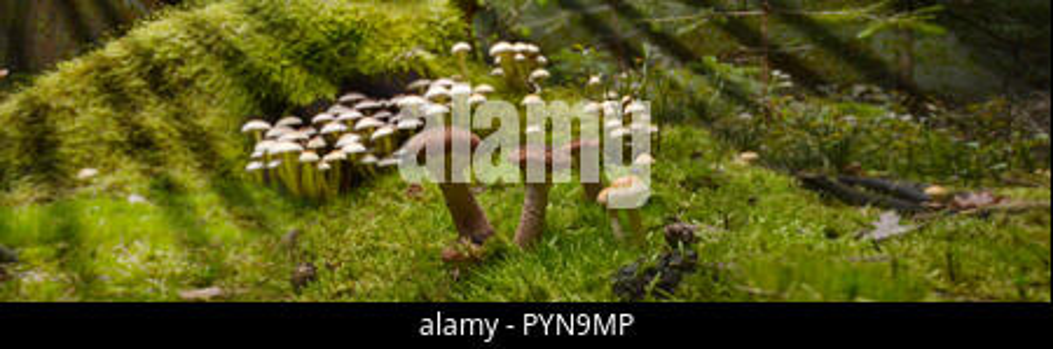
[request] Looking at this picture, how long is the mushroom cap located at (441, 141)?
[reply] 5.6 cm
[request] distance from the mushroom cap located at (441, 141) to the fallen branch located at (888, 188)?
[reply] 37.5 cm
